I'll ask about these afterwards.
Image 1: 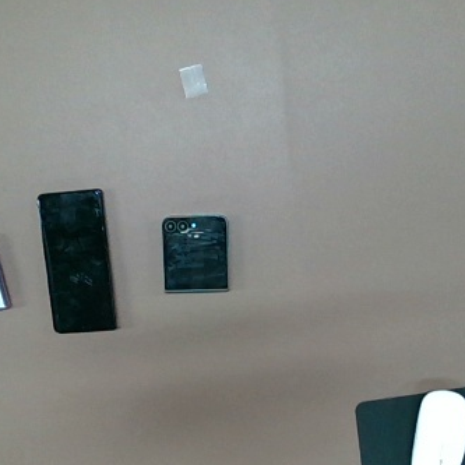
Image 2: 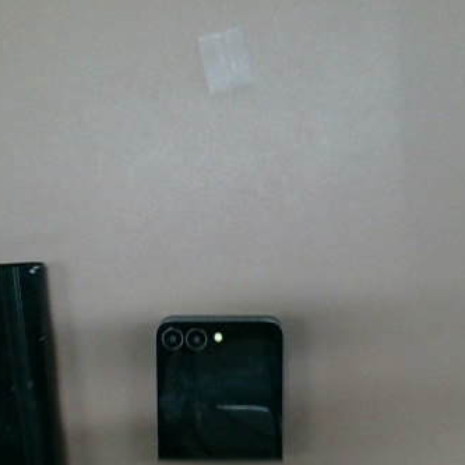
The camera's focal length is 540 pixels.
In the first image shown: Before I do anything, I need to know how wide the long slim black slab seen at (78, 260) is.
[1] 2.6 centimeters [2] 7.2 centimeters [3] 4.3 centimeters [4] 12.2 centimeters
[2] 7.2 centimeters
